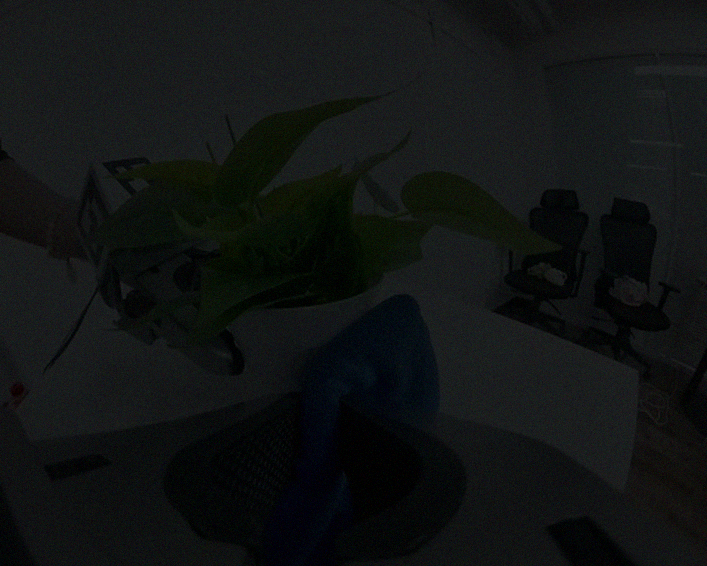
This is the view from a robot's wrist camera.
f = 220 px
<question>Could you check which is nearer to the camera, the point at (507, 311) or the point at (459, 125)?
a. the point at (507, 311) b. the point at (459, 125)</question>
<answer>b.</answer>
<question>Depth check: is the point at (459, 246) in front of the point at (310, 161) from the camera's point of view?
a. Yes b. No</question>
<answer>b.</answer>
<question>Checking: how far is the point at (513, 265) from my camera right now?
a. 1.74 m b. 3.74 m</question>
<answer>a.</answer>
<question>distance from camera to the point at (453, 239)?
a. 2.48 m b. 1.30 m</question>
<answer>b.</answer>
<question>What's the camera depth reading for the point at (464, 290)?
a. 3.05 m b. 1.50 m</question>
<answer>b.</answer>
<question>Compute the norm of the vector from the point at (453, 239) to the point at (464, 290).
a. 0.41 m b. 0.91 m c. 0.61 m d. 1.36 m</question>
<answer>a.</answer>
